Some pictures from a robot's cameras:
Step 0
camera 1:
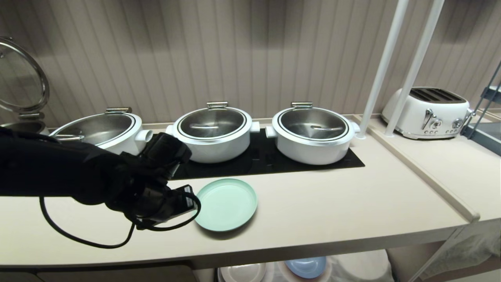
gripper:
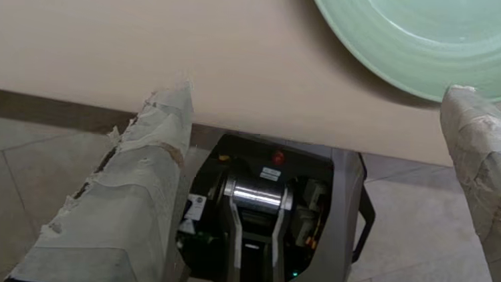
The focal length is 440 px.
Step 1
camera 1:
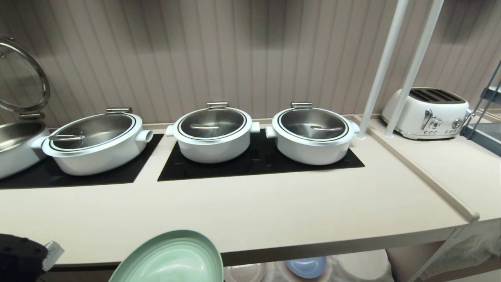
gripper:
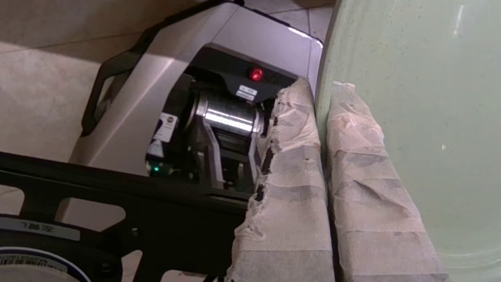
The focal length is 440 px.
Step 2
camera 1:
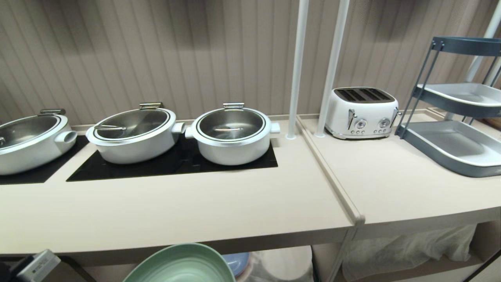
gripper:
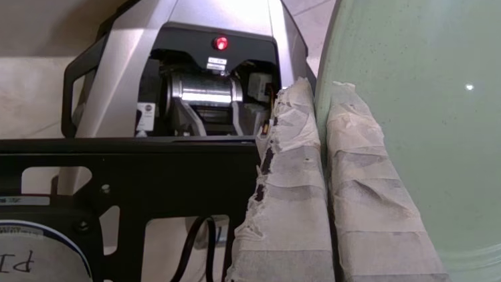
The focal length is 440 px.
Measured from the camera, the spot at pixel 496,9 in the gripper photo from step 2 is 12.1 cm away.
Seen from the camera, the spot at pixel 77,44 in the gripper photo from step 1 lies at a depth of 101.0 cm.
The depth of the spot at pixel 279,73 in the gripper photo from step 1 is 92.5 cm.
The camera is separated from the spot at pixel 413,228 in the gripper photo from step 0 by 126.5 cm.
